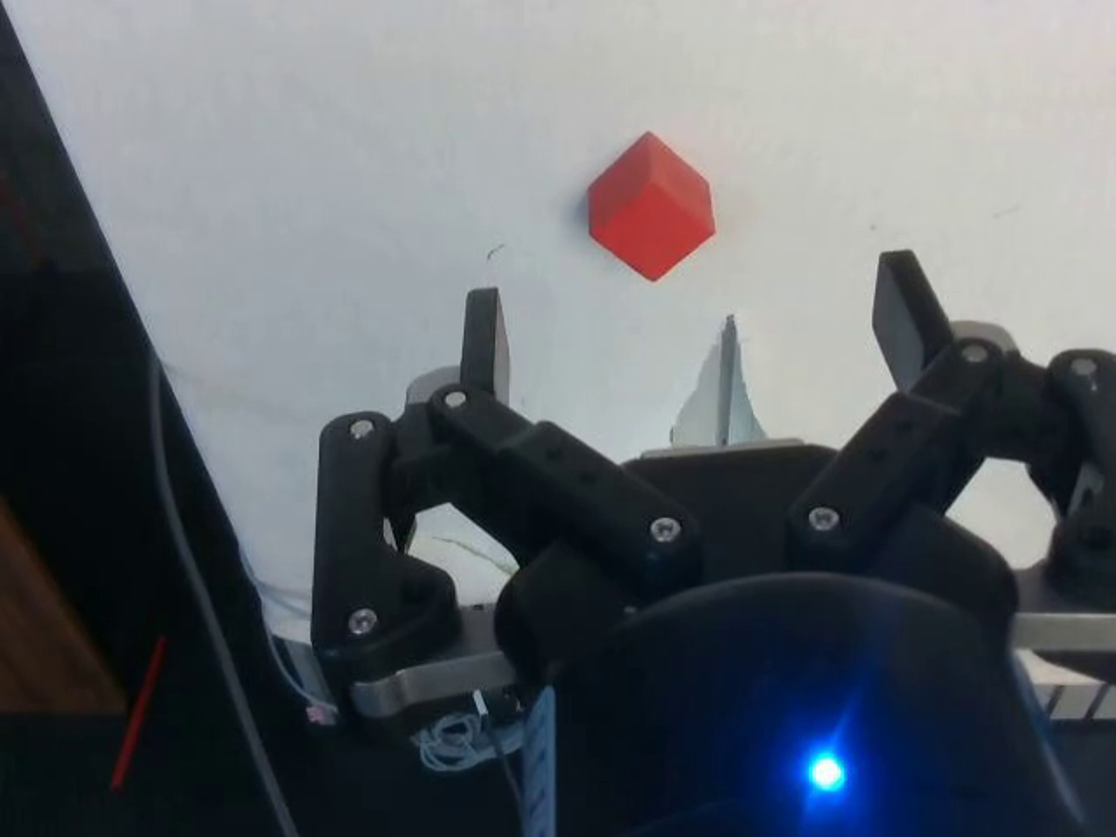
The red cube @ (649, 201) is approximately 7 centimetres in width.
